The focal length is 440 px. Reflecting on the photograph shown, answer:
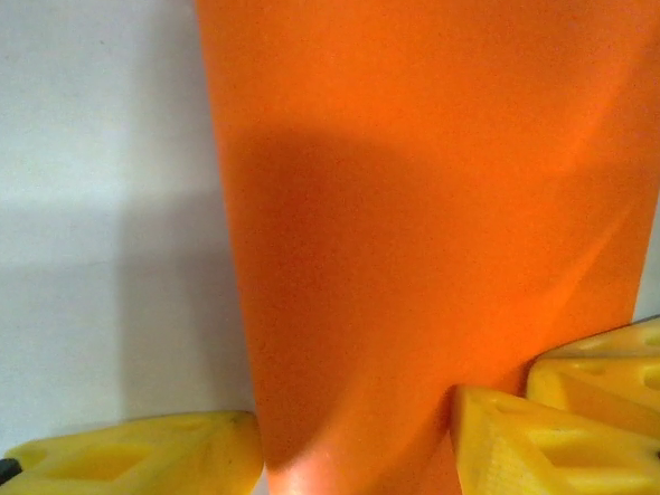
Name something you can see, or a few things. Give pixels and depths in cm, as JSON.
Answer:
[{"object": "orange paper", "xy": [416, 202], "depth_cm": 7.6}]

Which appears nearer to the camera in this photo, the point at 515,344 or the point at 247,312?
the point at 247,312

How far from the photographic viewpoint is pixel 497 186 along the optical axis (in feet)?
0.266

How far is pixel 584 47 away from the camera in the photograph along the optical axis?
0.077 metres

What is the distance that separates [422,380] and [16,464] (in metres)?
0.070

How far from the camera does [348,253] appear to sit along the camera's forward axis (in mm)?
75

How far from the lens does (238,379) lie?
0.080 metres

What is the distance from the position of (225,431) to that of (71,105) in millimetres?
58

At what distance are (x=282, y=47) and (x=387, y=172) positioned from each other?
0.025 meters

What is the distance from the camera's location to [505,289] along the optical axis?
0.295ft

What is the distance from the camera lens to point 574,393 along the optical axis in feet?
0.283

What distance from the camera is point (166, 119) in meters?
0.062

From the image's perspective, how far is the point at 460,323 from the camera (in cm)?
8.9

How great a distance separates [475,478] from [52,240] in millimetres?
82

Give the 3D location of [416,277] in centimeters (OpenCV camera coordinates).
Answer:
(1.6, 0.6, 8.2)

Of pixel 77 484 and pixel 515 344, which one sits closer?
pixel 77 484

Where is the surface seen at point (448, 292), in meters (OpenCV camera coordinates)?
(0.023, 0.009, 0.085)
